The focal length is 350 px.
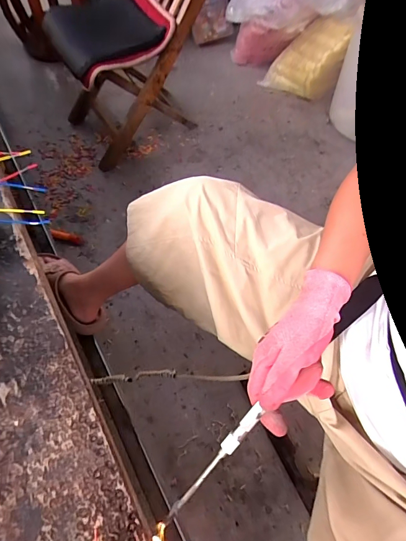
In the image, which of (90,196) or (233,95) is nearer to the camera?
(90,196)

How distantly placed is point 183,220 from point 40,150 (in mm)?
941

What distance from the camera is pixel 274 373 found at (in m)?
0.323

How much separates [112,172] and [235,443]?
109.8 centimetres

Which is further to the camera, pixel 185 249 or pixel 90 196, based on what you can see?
pixel 90 196

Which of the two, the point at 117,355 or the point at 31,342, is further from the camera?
the point at 117,355

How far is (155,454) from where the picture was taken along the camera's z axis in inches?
32.72

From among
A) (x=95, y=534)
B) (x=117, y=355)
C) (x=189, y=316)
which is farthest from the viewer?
(x=117, y=355)

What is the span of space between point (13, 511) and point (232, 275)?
378 millimetres

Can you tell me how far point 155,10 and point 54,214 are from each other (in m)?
0.739

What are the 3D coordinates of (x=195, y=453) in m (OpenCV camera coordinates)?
(-0.017, 0.430, 0.830)

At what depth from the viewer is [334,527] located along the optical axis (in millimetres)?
390

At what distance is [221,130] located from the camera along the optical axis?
1.357 m

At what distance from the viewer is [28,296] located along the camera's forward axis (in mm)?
433

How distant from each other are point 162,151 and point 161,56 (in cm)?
31.6

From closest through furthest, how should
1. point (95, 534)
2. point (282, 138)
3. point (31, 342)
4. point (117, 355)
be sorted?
point (95, 534) < point (31, 342) < point (117, 355) < point (282, 138)

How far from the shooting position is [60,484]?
13.12 inches

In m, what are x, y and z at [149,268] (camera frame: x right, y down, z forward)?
(-0.102, -0.003, 0.669)

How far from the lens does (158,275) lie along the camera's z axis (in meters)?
0.671

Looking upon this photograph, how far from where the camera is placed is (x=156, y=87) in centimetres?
109.6

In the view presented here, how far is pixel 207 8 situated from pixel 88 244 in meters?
1.132

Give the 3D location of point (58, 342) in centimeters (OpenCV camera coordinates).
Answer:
(-16.6, 8.3, 40.3)

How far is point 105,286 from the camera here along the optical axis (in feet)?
2.460
